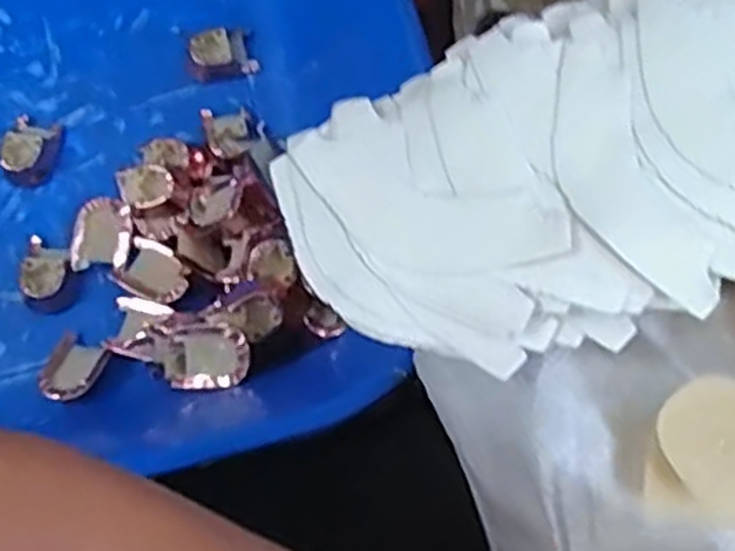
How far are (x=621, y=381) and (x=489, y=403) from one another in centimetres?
5.4

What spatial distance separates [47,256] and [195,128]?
145 millimetres

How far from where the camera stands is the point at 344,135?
346 millimetres

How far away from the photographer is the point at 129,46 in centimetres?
67.7

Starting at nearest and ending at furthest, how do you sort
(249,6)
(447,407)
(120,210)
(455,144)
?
(455,144) < (447,407) < (120,210) < (249,6)

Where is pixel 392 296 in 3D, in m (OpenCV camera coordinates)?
(0.010, 0.008, 0.337)

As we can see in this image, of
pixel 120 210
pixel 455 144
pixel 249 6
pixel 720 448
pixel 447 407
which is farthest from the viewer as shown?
pixel 249 6

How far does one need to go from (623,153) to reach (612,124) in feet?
0.042

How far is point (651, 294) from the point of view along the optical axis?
0.312m

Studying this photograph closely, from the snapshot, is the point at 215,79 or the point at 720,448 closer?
the point at 720,448

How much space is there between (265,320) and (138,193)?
148 millimetres

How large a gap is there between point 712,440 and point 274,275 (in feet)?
1.039

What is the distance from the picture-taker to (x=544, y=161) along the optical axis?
0.324 meters

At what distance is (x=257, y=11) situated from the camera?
68.0 cm

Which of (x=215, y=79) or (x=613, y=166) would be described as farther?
(x=215, y=79)

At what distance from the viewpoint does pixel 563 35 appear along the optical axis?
33.9 cm

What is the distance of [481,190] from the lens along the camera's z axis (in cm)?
32.7

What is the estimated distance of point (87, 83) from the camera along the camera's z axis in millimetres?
665

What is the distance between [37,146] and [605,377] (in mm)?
480

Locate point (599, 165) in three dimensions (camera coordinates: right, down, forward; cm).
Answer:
(9.0, -4.3, 31.9)

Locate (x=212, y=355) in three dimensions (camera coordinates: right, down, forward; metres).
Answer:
(-0.098, 0.050, 0.534)

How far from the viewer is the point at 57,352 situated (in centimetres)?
61.3

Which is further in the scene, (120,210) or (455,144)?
(120,210)
